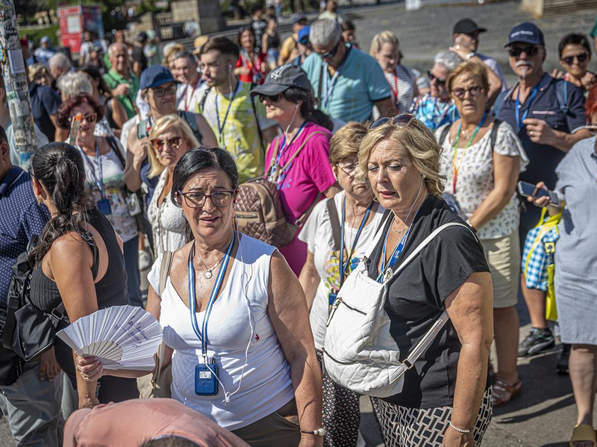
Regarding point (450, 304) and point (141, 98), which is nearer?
point (450, 304)

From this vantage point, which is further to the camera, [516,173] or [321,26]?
[321,26]

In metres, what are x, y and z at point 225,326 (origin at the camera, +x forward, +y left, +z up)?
(2.47, 0.29, -0.41)

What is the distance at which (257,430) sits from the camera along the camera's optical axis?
8.36 feet

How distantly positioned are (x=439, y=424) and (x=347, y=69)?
4.04 m

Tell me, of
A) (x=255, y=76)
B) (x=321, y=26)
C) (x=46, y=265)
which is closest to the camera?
(x=46, y=265)

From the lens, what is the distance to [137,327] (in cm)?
244

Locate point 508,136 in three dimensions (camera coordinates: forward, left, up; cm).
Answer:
(400, -134, 56)

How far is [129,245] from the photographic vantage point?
5278 millimetres

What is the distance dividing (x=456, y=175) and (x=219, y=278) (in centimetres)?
217

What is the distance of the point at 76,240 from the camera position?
2.88 m

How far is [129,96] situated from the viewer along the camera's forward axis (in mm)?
8673

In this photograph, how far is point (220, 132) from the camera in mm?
5567

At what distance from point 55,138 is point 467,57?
4.35m

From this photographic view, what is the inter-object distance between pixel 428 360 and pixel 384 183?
75 cm

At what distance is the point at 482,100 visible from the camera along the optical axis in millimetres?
4085

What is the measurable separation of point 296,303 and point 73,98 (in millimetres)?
3566

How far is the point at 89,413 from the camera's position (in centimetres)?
156

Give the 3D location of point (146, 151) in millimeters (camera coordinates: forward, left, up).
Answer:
(5012, 1216, 581)

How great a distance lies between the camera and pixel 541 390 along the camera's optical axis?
432 centimetres

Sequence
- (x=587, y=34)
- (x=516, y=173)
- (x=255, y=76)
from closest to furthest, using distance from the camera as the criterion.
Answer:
1. (x=516, y=173)
2. (x=255, y=76)
3. (x=587, y=34)

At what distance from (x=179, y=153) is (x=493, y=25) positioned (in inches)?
726
